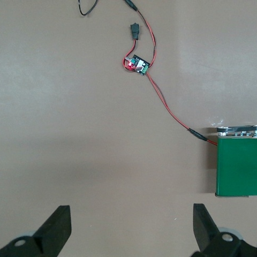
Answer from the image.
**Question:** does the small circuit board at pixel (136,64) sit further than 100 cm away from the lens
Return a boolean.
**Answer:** False

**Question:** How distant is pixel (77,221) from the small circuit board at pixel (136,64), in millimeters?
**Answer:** I get 479 mm.

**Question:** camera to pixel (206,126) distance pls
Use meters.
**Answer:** 0.553 m from the camera.

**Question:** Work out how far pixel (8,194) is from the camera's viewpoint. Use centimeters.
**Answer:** Somewhere near 63.0 cm.

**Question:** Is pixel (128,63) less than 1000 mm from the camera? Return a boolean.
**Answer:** True

